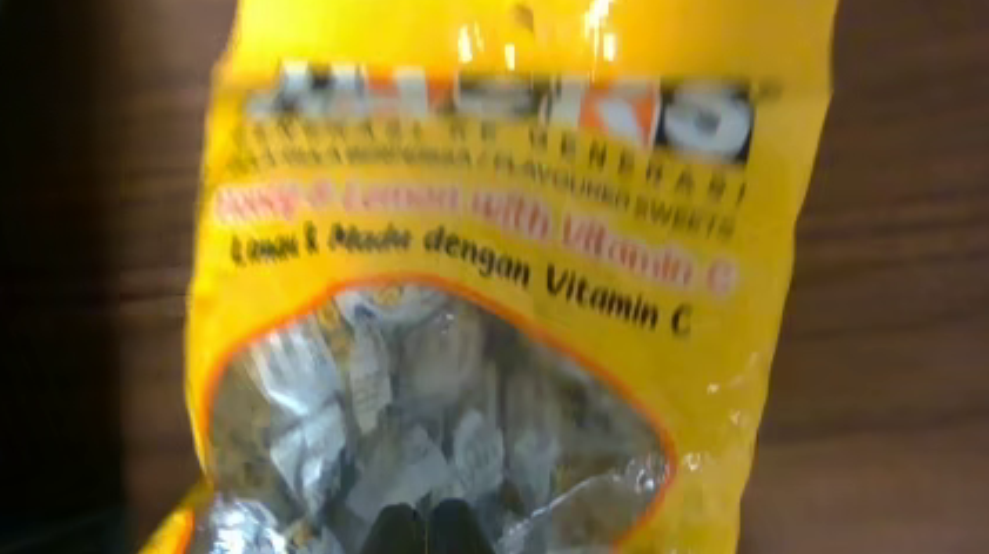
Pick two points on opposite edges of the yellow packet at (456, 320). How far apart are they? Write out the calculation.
Actual size: about 9.7 cm
Edges: (193, 284), (770, 363)
Apparent size = sqrt((770 - 193)^2 + (363 - 284)^2) = 582 px
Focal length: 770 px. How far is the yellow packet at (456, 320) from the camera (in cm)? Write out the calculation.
Depth = focal length * actual size / apparent size = 770 * 9.7 / 582 = 12.8 cm
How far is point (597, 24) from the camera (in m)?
0.139
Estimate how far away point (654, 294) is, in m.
0.122
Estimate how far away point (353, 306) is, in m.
0.120
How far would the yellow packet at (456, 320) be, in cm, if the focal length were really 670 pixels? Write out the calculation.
Depth = focal length * actual size / apparent size = 670 * 9.7 / 582 = 11.2 cm
